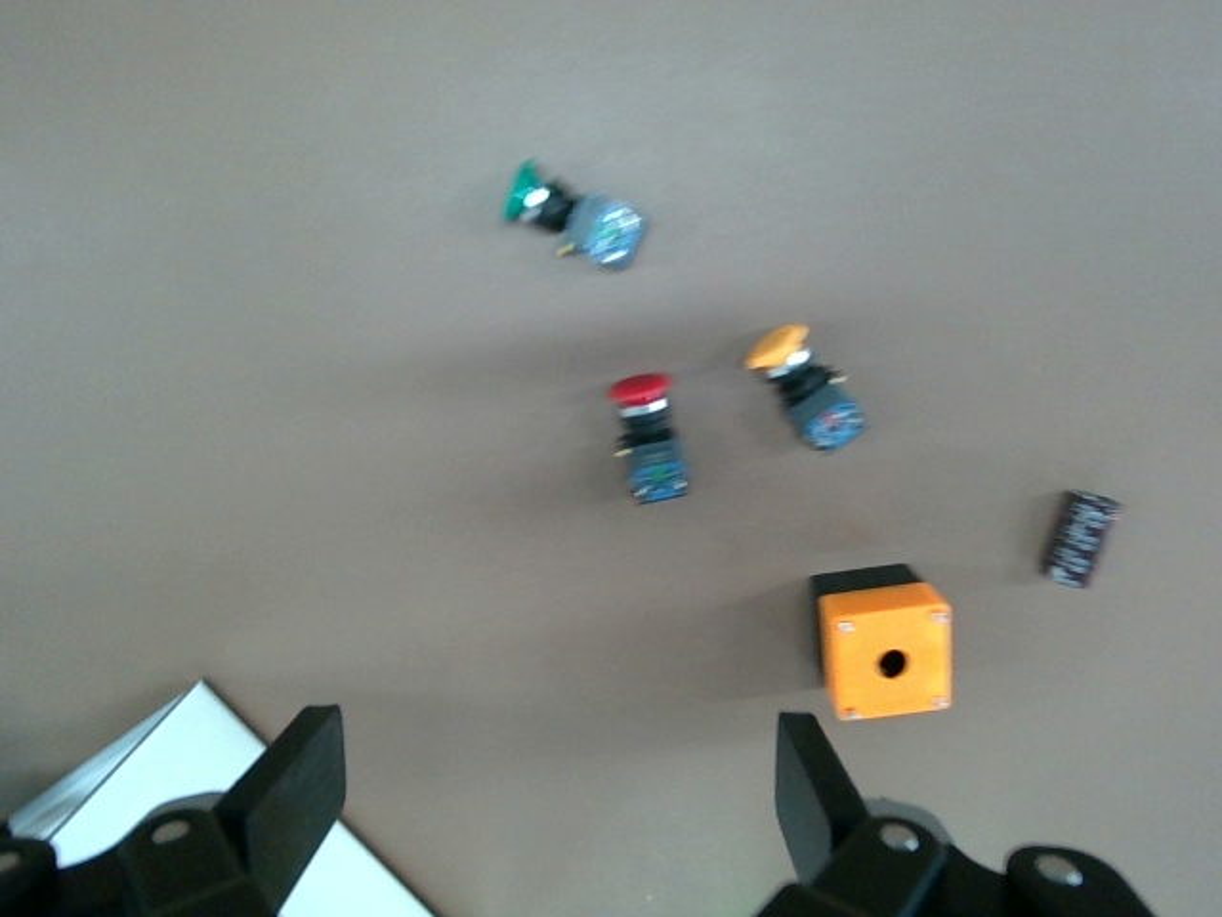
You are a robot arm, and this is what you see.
Input: If the wrist camera were aimed at the green-capped button near <573, 213>, which way should it pan to aim at the yellow-capped button near <804, 381>, left or right?
Output: right
Input: Suppose a light puff of air blows the green-capped button near <573, 213> slightly toward the camera's right. Do the green-capped button near <573, 213> and the small black cylinder near <1083, 535> end up closer together or further apart?
Output: closer together
Input: Taking the top-left corner as the origin, which would have the maximum y pixel coordinate, the green-capped button near <573, 213> or the yellow-capped button near <804, 381>?
Output: the yellow-capped button
Input: Moving the orange box near <884, 650> away from the photo's centre by pulling: which side is the puller on, left or right?
Output: right
Input: Which direction, left or right from the camera's perspective, does the small black cylinder near <1083, 535> travel if someone pushes it directly toward the red-capped button near <646, 434>?
Output: left
